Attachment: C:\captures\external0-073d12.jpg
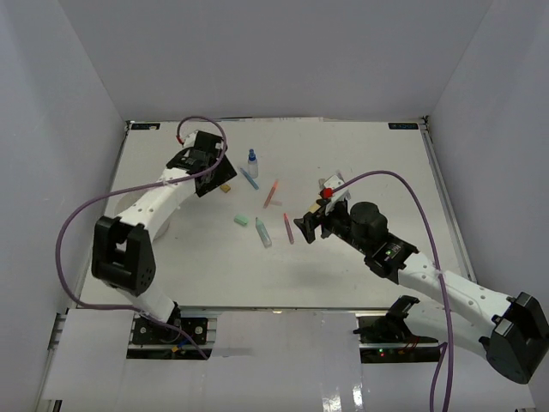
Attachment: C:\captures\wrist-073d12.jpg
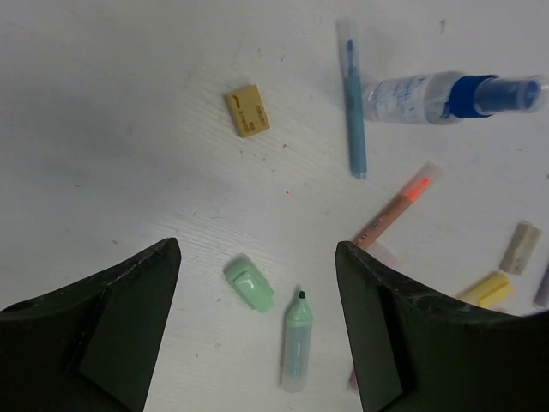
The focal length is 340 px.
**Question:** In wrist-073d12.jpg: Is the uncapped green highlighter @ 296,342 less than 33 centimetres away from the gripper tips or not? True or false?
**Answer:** True

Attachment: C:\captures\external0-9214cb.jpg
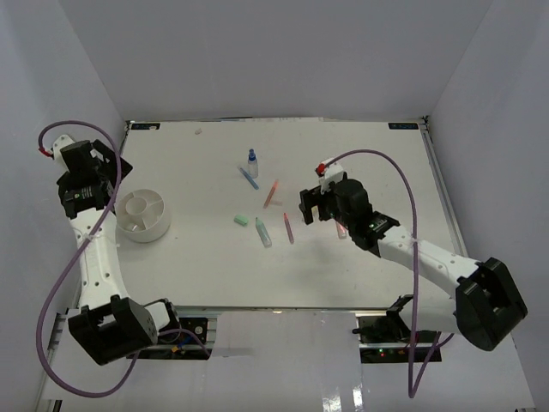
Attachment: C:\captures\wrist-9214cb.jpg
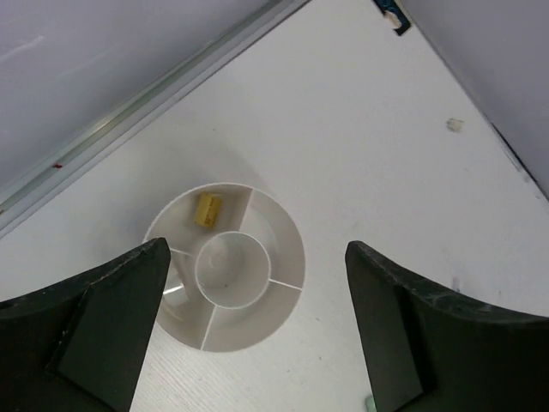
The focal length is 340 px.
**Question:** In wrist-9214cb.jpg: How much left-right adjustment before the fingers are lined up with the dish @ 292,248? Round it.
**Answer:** 3 centimetres to the right, more or less.

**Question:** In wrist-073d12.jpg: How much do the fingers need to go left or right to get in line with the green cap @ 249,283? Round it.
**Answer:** Best guess: 1 centimetre to the left.

